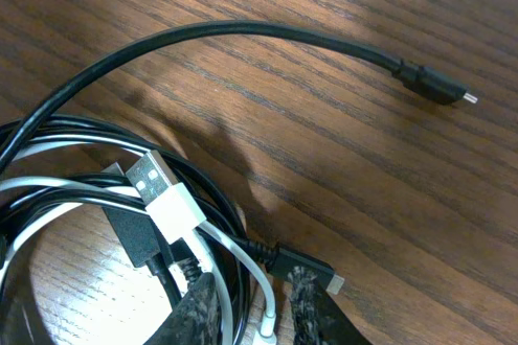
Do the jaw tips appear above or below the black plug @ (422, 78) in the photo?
below
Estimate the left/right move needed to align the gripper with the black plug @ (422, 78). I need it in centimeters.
6.5 cm to the right
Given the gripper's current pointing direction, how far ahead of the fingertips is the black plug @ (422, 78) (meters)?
0.060 m
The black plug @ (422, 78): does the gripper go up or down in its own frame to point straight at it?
up
